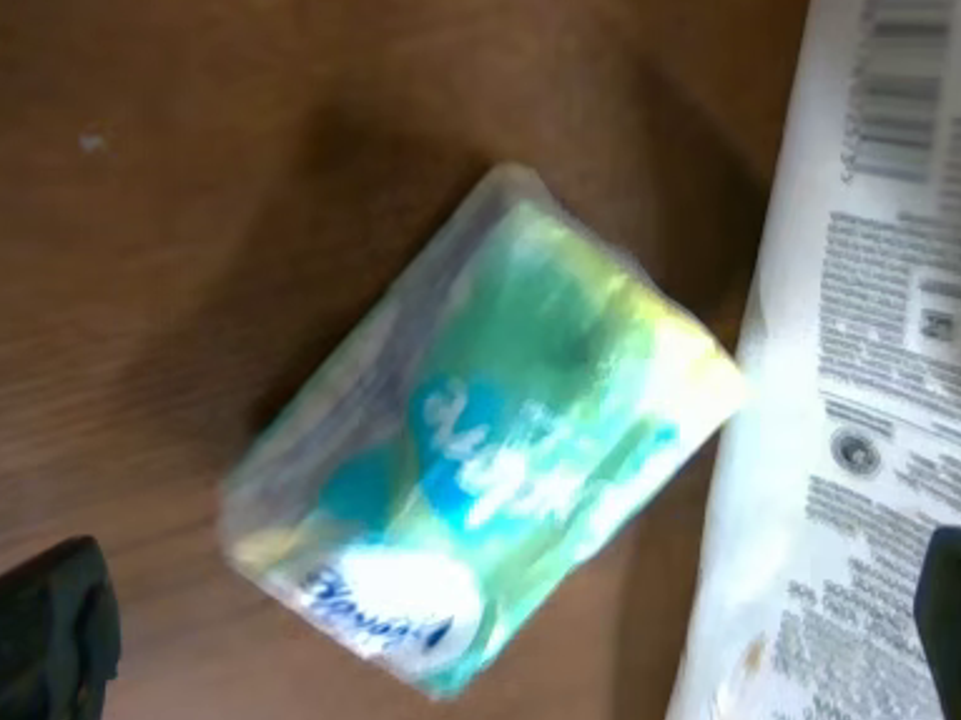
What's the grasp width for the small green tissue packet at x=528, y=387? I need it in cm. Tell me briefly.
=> Edge to edge, the small green tissue packet at x=528, y=387 spans 7.1 cm.
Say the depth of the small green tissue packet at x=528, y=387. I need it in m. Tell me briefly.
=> The distance between the lens and the small green tissue packet at x=528, y=387 is 0.116 m.
